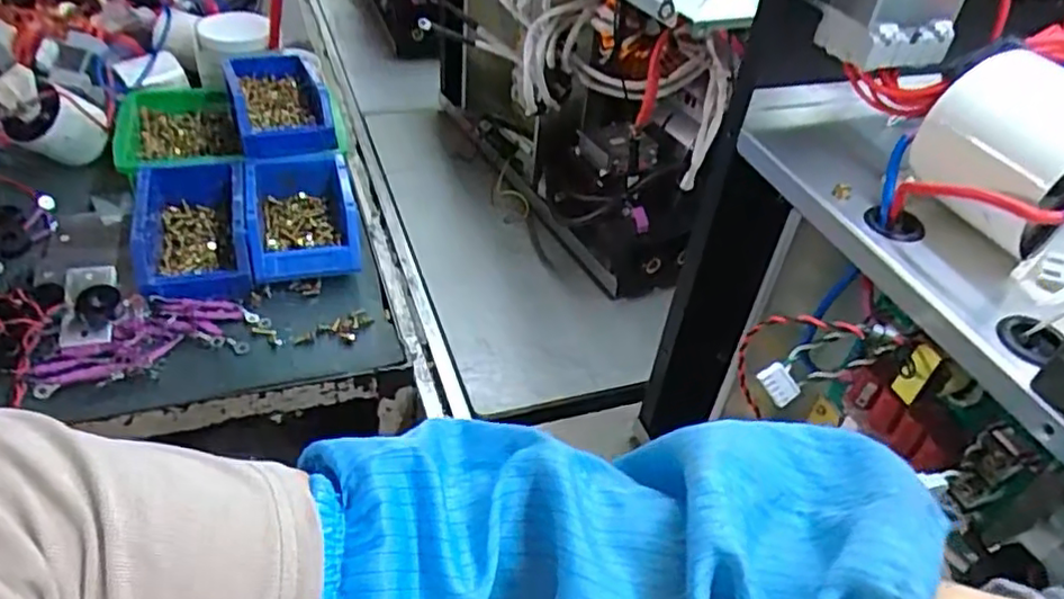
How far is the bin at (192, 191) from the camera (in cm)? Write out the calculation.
Edge pixels: (190, 164), (190, 298)
True size ≈ 13.9 cm
Apparent size = 298 - 164 = 134 px
Focal length ≈ 700 px
Depth = focal length · true size / apparent size = 700 · 13.9 / 134 = 72.6 cm
